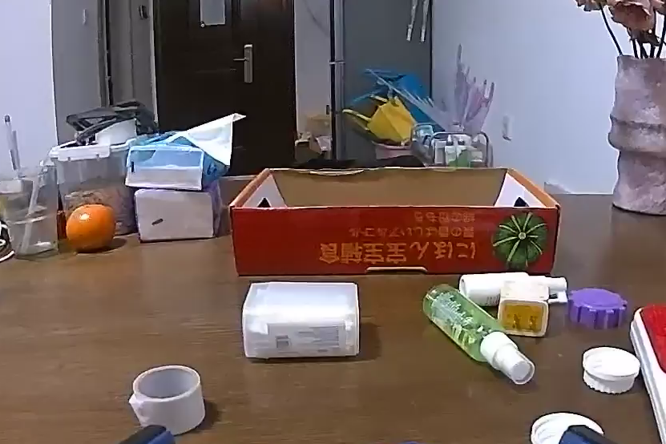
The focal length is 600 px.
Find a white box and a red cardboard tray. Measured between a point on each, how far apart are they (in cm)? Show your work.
White box: at (301, 320), depth ≈ 42.1 cm
Red cardboard tray: at (396, 240), depth ≈ 58.5 cm
Gap in the image plane ≈ 10.1 cm
Depth gap = 58.5 - 42.1 = 16.4 cm
Distance = sqrt(gap in the image plane^2 + depth gap^2) = sqrt(10.1^2 + 16.4^2) = 19.3 cm
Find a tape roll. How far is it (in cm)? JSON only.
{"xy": [167, 400], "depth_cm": 33.5}
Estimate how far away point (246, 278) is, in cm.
59.3
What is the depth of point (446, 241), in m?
0.58
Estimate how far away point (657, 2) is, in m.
0.63
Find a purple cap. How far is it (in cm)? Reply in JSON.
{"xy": [598, 308], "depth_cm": 47.7}
